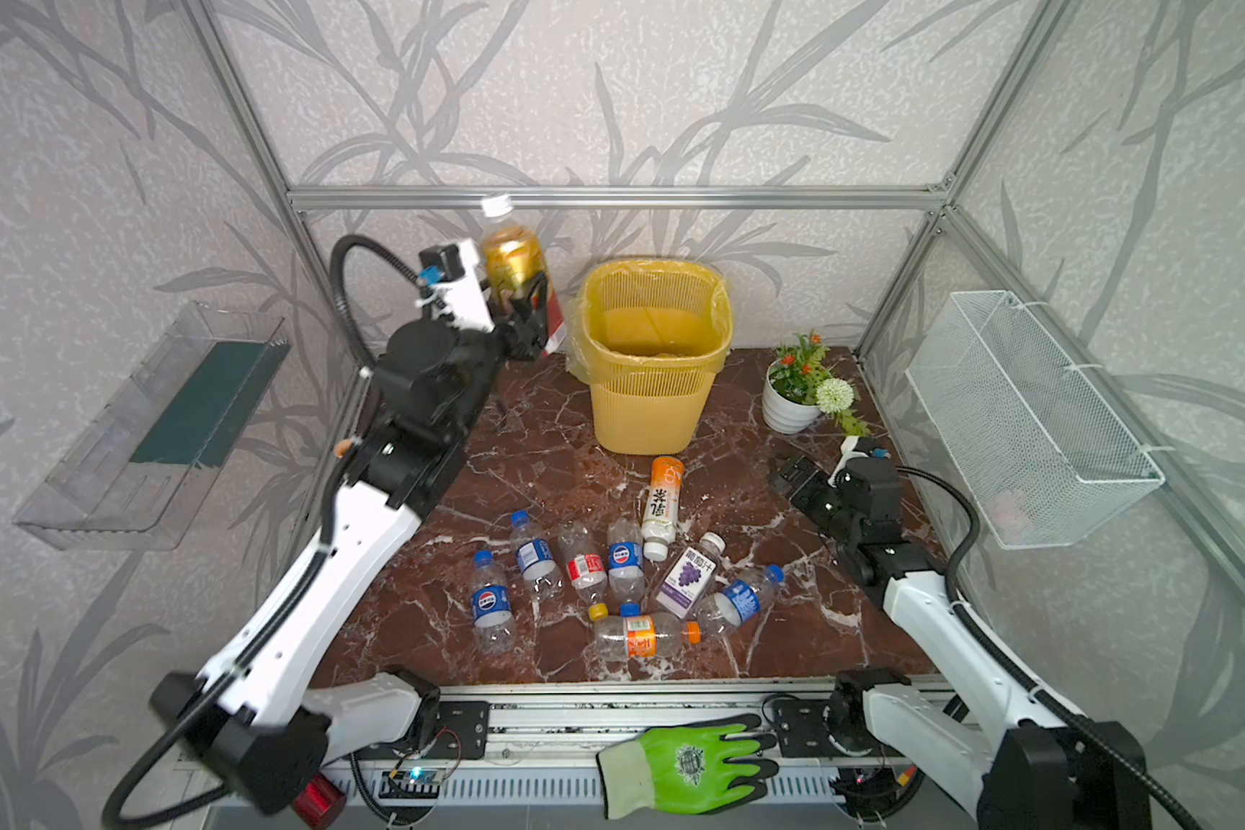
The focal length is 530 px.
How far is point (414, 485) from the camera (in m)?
0.46
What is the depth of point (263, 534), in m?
0.93
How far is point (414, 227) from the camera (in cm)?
102.9
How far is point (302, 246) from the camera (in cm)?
100.7
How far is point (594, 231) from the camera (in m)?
1.04
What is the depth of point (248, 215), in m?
0.89
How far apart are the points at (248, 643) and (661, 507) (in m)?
0.65
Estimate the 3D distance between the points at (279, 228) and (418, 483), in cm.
76.4
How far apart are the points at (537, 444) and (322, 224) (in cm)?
59.3
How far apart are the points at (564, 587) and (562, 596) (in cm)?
3.0
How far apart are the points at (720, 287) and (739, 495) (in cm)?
38.7
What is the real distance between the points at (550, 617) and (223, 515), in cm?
54.1
